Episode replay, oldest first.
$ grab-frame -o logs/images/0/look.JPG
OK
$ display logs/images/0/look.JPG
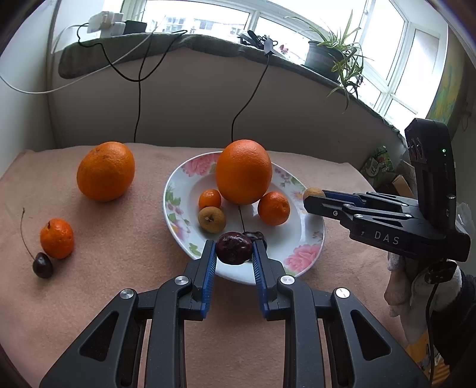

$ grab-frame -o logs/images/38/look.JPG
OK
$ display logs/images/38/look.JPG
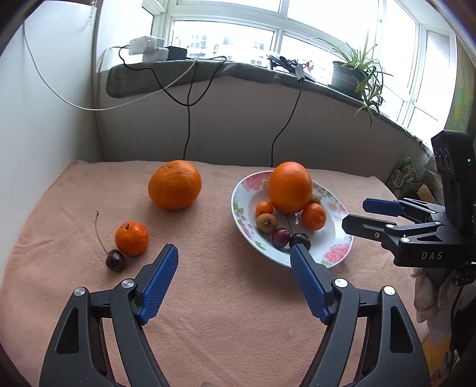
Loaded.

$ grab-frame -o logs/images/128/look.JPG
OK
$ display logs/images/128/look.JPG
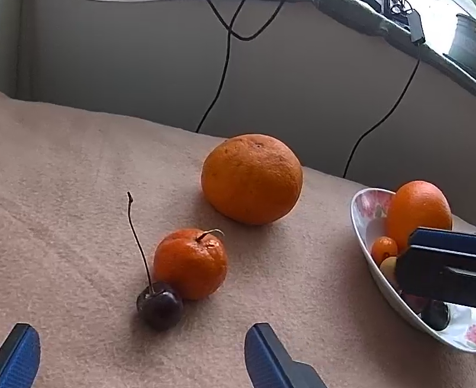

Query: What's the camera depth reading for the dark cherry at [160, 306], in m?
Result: 0.165 meters
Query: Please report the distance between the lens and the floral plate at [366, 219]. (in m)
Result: 0.305 meters
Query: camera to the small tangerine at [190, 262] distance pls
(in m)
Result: 0.183 meters
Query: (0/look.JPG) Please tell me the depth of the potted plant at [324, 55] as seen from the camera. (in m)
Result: 0.376 meters
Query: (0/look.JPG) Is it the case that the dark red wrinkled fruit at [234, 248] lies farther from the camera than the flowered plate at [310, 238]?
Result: no
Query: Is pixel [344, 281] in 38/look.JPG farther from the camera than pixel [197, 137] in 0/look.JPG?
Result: no
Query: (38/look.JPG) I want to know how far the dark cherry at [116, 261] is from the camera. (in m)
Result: 0.156 meters
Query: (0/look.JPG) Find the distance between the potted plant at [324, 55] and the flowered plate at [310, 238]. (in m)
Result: 0.547 meters
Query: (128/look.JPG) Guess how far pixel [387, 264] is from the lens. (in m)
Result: 0.261 meters
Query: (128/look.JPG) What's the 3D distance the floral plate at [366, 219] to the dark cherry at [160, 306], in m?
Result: 0.207 meters
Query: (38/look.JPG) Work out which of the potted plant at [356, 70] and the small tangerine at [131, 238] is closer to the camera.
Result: the small tangerine
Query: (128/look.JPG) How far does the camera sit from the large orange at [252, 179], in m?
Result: 0.241 meters
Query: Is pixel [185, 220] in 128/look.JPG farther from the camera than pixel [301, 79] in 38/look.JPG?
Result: no
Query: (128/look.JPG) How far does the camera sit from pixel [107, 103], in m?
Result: 0.458 meters
